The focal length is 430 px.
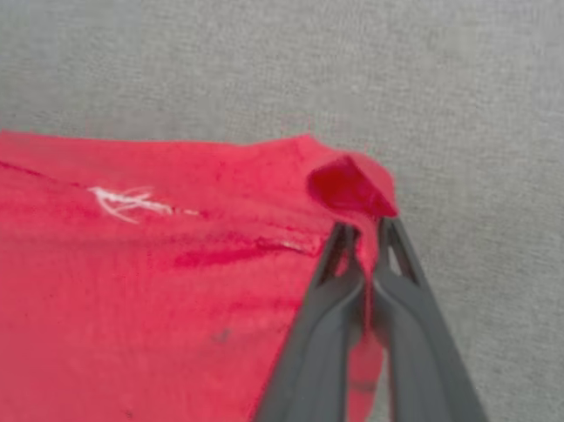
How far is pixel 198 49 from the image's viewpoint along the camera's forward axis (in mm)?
264

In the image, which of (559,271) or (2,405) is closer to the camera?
(559,271)

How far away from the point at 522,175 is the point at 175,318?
18.2 cm

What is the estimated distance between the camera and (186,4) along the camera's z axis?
277mm

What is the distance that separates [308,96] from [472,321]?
148mm

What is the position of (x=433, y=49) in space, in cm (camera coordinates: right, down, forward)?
(8.7, -9.4, 23.2)

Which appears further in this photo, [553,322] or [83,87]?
[83,87]

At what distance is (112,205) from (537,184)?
0.692 ft

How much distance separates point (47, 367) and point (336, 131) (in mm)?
181

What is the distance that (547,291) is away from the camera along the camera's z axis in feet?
0.614

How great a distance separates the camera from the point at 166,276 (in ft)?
0.667

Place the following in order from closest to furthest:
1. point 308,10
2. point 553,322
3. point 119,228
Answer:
point 553,322 → point 119,228 → point 308,10

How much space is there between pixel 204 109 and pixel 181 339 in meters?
0.126

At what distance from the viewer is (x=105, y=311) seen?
217 mm

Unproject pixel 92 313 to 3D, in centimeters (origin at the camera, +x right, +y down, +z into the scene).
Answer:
(-8.7, 4.8, 21.9)

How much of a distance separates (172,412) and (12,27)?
0.265 m

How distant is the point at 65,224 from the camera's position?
0.743ft

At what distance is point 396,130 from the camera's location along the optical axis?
222 mm

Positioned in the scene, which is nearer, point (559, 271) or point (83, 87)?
point (559, 271)

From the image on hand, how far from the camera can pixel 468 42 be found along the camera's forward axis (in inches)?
9.00

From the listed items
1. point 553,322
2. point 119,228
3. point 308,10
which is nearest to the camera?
point 553,322

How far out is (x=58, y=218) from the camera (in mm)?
228

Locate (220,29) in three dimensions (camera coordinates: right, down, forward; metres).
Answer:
(-0.037, -0.112, 0.266)
